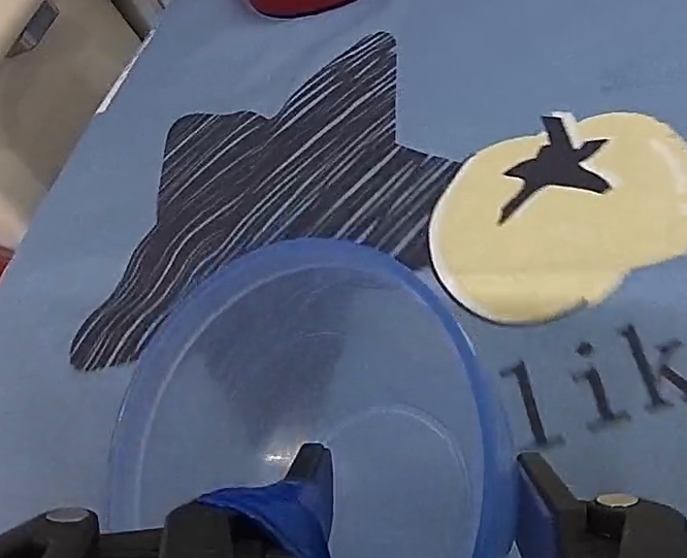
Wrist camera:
The depth of the point at (94, 335) is 355 millimeters.
The depth of the point at (264, 56) is 430 millimeters.
The depth of the point at (503, 50) is 346 millimeters.
The depth of the point at (50, 383) is 351 millimeters.
The depth of the point at (411, 173) is 324 millimeters.
